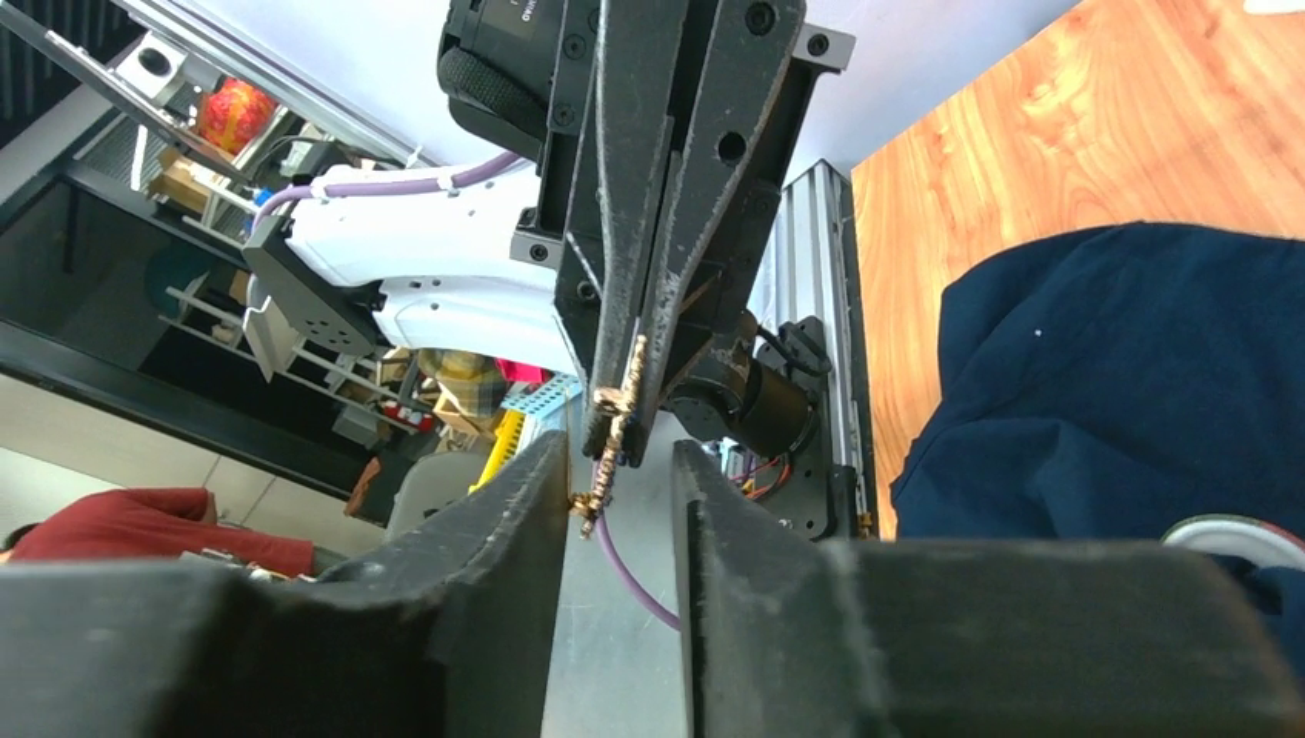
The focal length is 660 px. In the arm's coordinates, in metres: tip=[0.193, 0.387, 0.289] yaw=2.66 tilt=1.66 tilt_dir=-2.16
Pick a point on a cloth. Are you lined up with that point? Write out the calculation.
Cloth: pixel (1116, 426)
Going straight down, the gripper lands at: (619, 445)
Error right in the image ≈ 0.058 m
Error up in the image ≈ 0.123 m
Image right, in the arm's axes = (cos(yaw), sin(yaw)) = (cos(2.66), sin(2.66)) = (-0.886, 0.463)
Image up, in the arm's axes = (-sin(yaw), cos(yaw)) = (-0.463, -0.886)
Move = error right * image right + error up * image up = 0.058 * (-0.886, 0.463) + 0.123 * (-0.463, -0.886) = (-0.108, -0.082) m
Target = tip + move = (0.193, 0.387) + (-0.108, -0.082) = (0.085, 0.305) m
Distance to move = sqrt((-0.108)^2 + (-0.082)^2) = 0.136 m
Lined up (within 0.02 m)? 0.136 >= 0.02, so no
